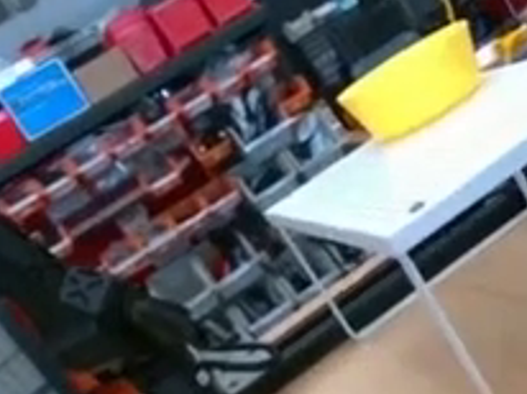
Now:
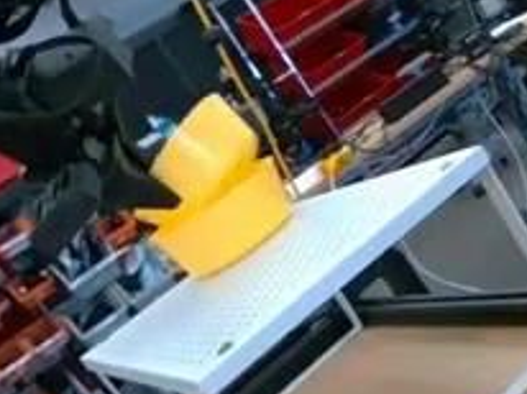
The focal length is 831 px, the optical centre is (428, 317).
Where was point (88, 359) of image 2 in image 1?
[272, 214]
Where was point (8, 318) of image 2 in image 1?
[188, 175]
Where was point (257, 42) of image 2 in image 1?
out of view
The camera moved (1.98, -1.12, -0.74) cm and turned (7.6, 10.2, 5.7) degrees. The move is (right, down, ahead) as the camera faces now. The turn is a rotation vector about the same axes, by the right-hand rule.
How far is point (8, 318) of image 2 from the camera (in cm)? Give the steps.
In image 1: (188, 175)
Lens distortion: small
Without the rotation = (188, 175) rotated by (-7.6, -10.2, -5.7) degrees = (13, 314)
Parallax in x = 13 - 8 = 5 px, too small to triangulate
Depth ≈ 226.0 cm
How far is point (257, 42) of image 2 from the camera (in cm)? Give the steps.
In image 1: out of view, so can't triangulate
Depth ≈ 367.5 cm
